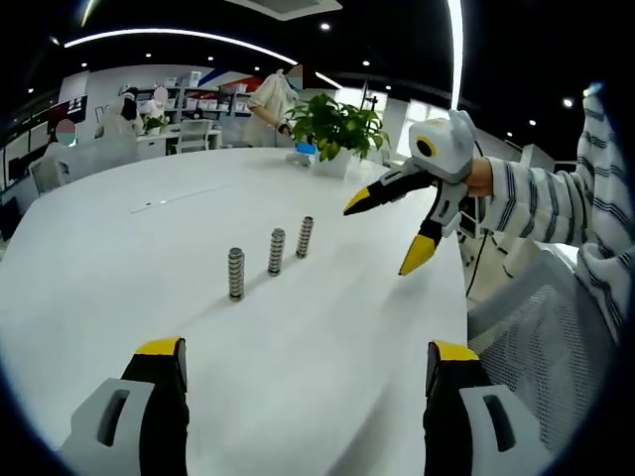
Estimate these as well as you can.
the potted plant at (x=331, y=125) vs pixel (x=339, y=280) closest:
pixel (x=339, y=280)
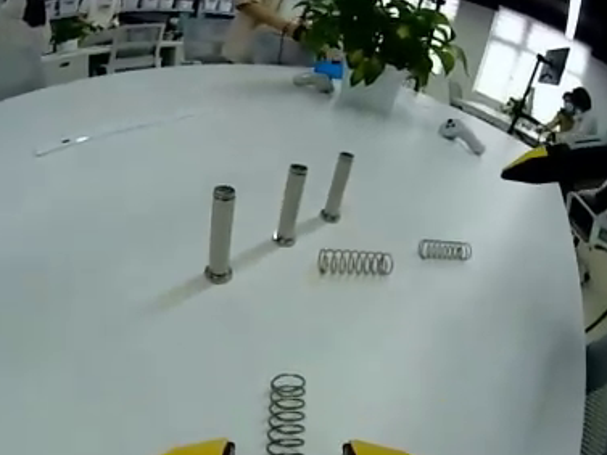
the pins at (x=292, y=203) vs the table at (x=34, y=306) closest:
the table
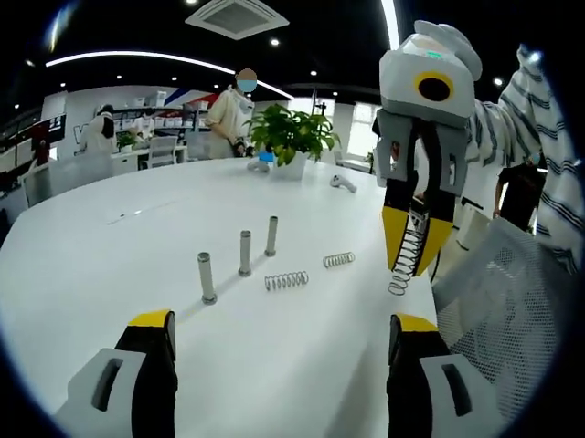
pixel (x=348, y=232) vs pixel (x=335, y=326) closest:
pixel (x=335, y=326)
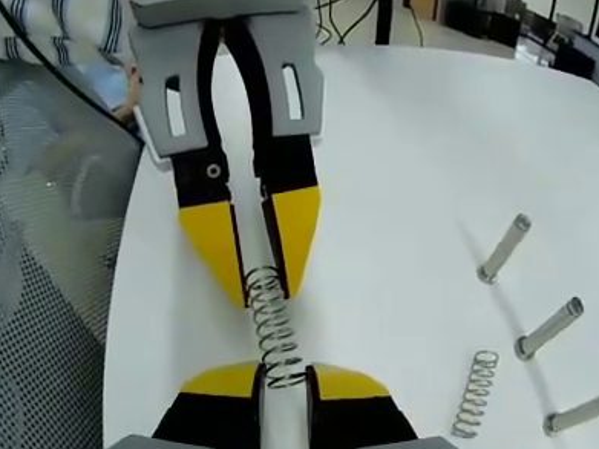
pixel (x=342, y=91) vs pixel (x=492, y=45) closest:
pixel (x=342, y=91)
